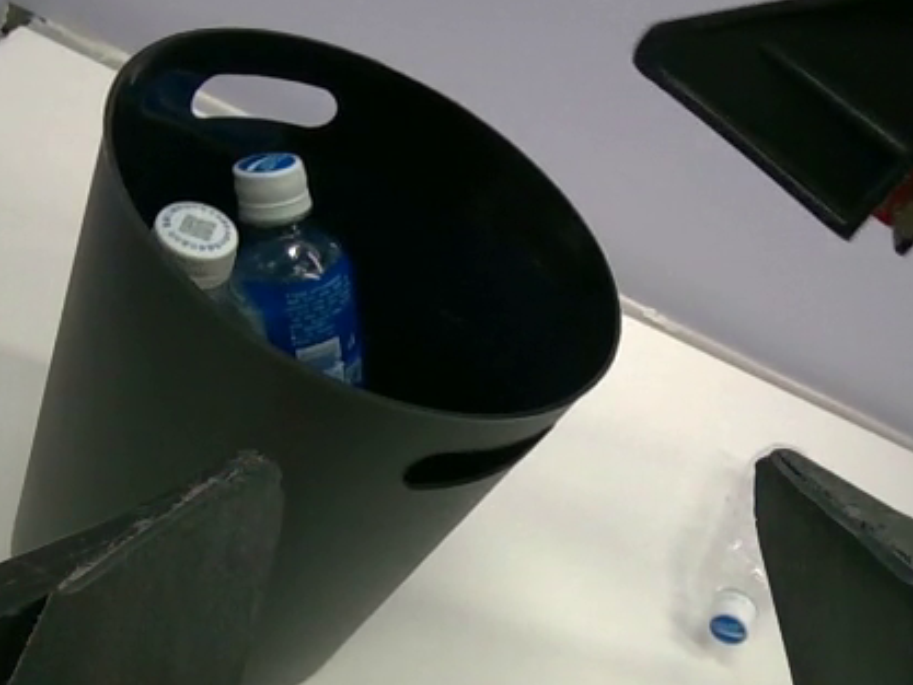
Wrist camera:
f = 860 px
From the wrist camera view, is the blue-capped bottle at column 294, row 294 on the gripper's left side? -> Yes.
How far laterally do the gripper fingers have to travel to be aligned with the bin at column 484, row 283? -> About 25 millimeters left, I think.
